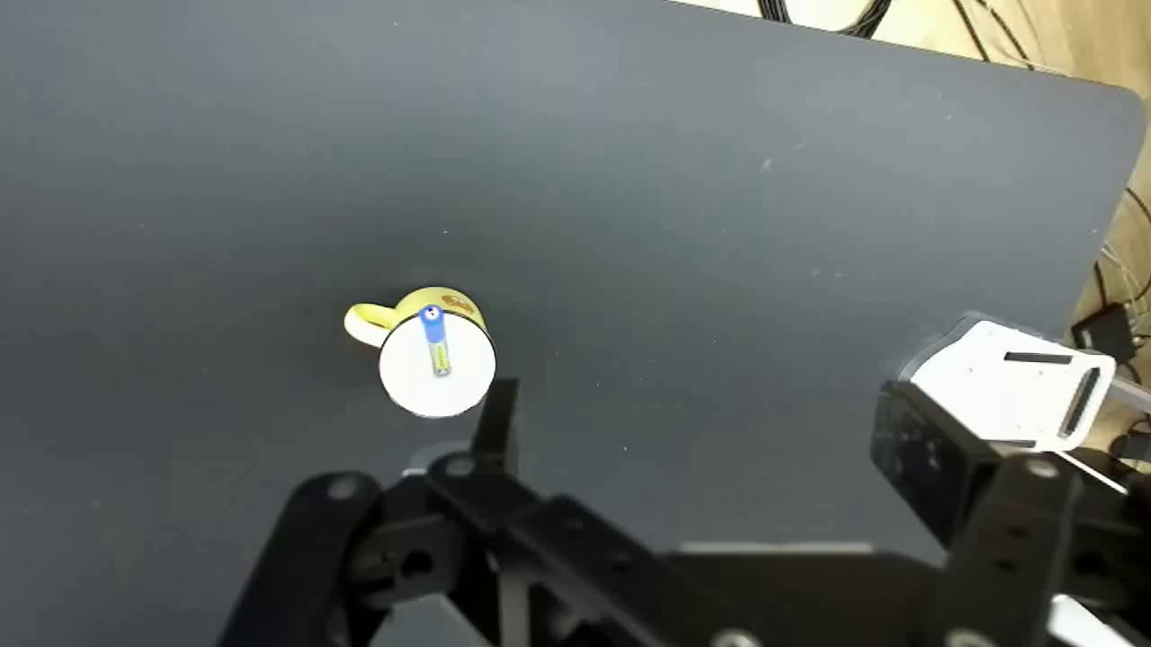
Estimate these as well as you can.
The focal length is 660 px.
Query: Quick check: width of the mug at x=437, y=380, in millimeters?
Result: 91 millimeters.
